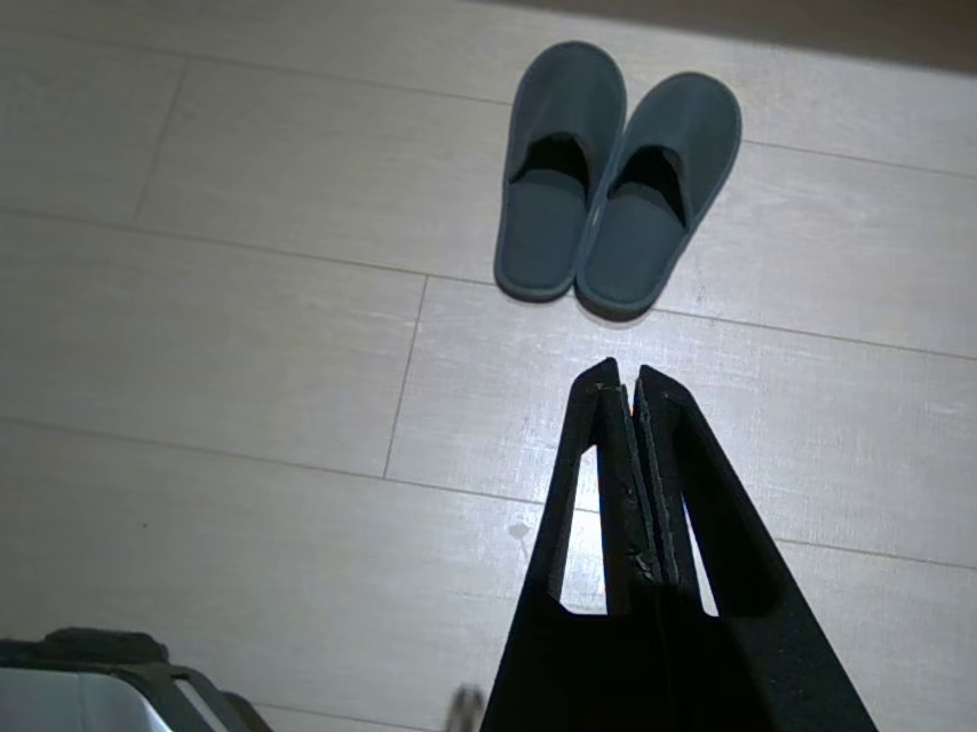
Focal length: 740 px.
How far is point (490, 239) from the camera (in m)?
0.710
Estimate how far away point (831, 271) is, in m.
0.716
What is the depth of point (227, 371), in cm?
66.7
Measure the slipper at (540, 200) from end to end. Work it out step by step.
Actual span ≈ 26.4 cm
Edge pixels: (510, 294), (590, 45)
Span in the image = √((590 − 510)² + (294 − 45)²) = 262 px
